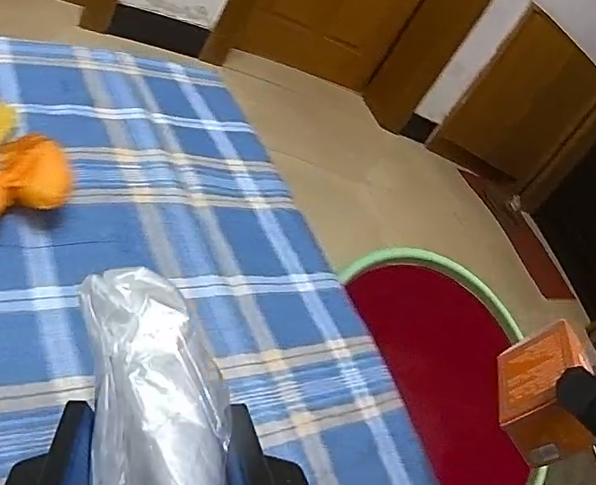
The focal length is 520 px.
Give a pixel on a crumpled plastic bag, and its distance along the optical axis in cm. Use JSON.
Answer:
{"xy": [149, 419], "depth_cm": 9.5}

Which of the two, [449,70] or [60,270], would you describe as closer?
[60,270]

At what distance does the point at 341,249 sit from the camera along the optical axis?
141.9 cm

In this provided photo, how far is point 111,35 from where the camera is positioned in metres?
1.609

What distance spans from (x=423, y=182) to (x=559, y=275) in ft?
3.189

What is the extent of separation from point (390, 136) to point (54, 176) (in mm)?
2140

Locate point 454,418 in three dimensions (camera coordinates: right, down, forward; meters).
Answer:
(0.168, 0.171, 0.492)

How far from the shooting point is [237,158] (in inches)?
14.58

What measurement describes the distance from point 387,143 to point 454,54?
506 millimetres

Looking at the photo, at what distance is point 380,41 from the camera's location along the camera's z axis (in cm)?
223.6

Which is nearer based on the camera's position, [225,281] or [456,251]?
[225,281]

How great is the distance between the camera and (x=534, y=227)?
264.5 cm

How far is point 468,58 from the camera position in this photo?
2.091 metres

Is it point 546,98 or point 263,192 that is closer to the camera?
point 263,192

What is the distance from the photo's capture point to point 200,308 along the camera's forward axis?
0.833 feet

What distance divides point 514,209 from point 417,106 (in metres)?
0.705

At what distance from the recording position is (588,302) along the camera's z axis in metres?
2.348

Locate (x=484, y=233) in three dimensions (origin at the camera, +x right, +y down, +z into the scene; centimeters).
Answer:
(80.9, -4.9, 212.6)
